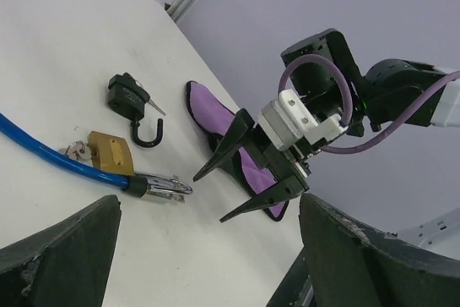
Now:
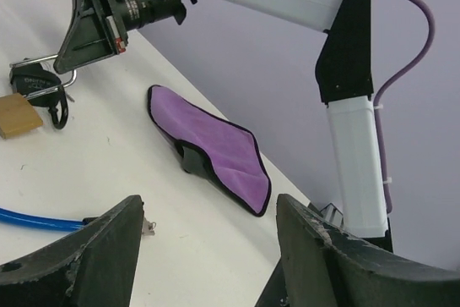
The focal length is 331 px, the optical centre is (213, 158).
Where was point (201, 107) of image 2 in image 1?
[231, 110]
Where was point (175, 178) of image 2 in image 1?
hidden
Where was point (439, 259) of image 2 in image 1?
hidden
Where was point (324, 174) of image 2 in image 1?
[339, 194]
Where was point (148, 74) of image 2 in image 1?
[185, 67]
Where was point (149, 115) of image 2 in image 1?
[187, 106]
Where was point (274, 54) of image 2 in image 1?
hidden
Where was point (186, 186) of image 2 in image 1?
[215, 178]
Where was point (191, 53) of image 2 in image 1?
[227, 58]
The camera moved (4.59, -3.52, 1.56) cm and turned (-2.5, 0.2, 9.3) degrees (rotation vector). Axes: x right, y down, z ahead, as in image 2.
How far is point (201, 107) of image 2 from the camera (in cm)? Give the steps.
Match in image 1: (231, 110)
Lens distortion: small
Without the rotation = (231, 110) rotated by (2.5, -0.2, -9.3) degrees = (221, 93)
Shift in x = 221 − 201 = 20 px
Pixels from centre = 221 − 213 = 8 px
Depth = (focal length × move right − pixels from centre × move ahead) ÷ shift = (331 × 4.59 − 8 × 1.56) ÷ 20 = (1519.29 − 12.48) ÷ 20 = 1506.81 ÷ 20 = 75.3 cm
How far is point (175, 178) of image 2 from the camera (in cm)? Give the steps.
Match in image 1: hidden, so can't triangulate
Depth ≈ 51.8 cm
